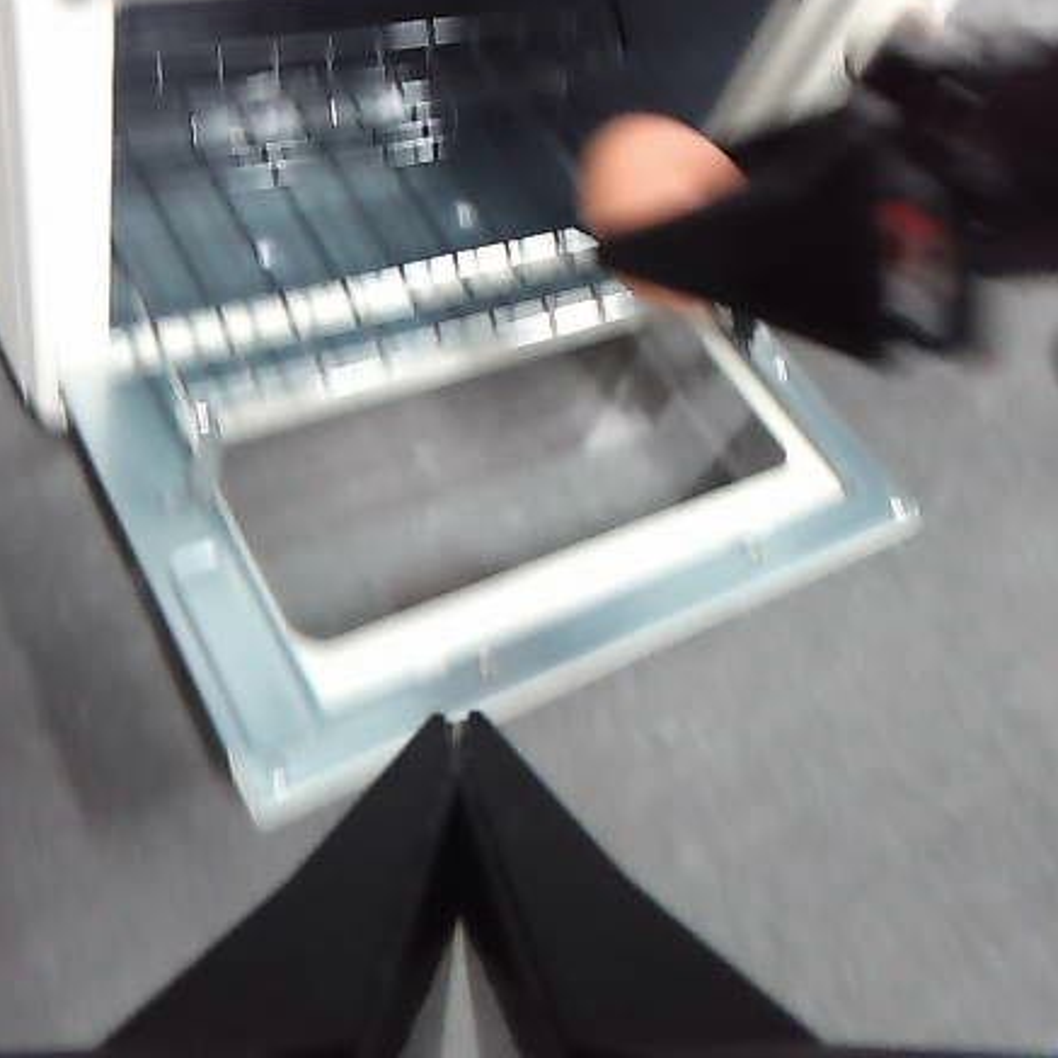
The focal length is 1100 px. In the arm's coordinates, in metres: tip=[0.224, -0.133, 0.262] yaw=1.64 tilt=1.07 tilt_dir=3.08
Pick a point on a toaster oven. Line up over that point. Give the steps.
Toaster oven: at (243, 148)
Spot straight below the gripper: below the picture
Offset right in the picture ~ -0.057 m
Offset up in the picture ~ 0.378 m
Picture right, in the arm's axes = (cos(yaw), sin(yaw)) = (cos(1.64), sin(1.64)) = (-0.069, 0.998)
Picture up, in the arm's axes = (-sin(yaw), cos(yaw)) = (-0.998, -0.069)
Move = offset right * picture right + offset up * picture up = -0.057 * (-0.069, 0.998) + 0.378 * (-0.998, -0.069) = (-0.373, -0.083) m
Goal = tip + move = (0.224, -0.133) + (-0.373, -0.083) = (-0.149, -0.216) m
Length of the move = sqrt((-0.373)**2 + (-0.083)**2) = 0.382 m
Lined up to begin with (within 0.02 m)? 0.382 >= 0.02, so no
